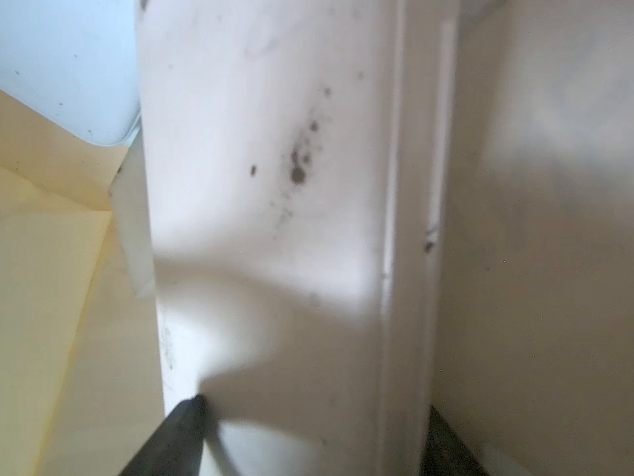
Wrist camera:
Question: What is the depth value of pixel (x=599, y=100) in mm? No need to be exact.
Answer: approximately 74 mm

Question: Say how far pixel (x=599, y=100) is from pixel (x=624, y=445). Give it in mm. No need to be exact.
Answer: approximately 69 mm

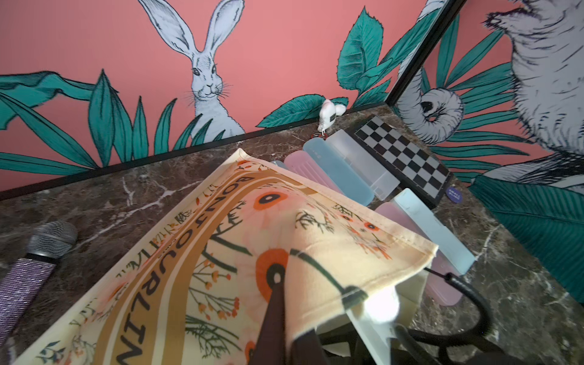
Question: What is the depth value of pixel (x=461, y=170) in mm? No need to be exact.
Answer: approximately 663 mm

Question: Say how far pixel (x=226, y=49) is from pixel (x=282, y=335). Give it in mm. No need to be exact.
Answer: approximately 454 mm

